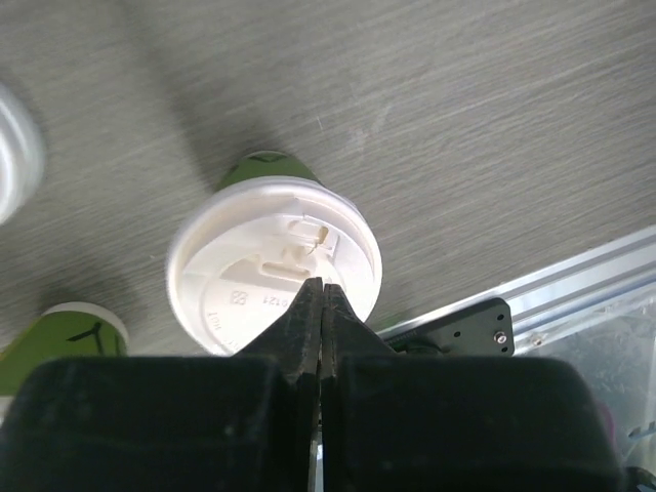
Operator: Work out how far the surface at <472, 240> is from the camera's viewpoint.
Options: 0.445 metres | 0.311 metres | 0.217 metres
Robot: 0.311 metres
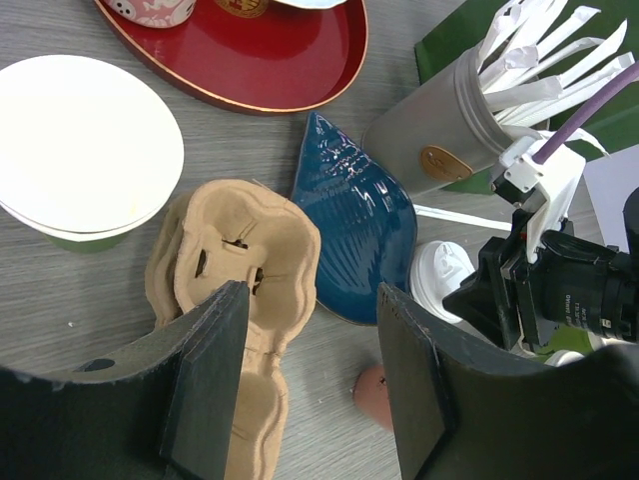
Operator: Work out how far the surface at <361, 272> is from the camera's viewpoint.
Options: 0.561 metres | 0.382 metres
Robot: 0.382 metres
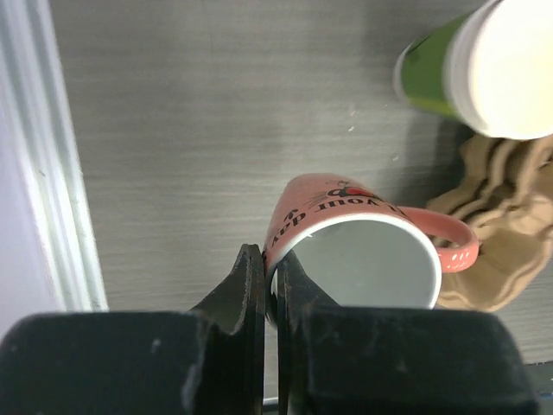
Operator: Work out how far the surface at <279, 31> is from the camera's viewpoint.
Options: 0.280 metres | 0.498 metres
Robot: 0.280 metres
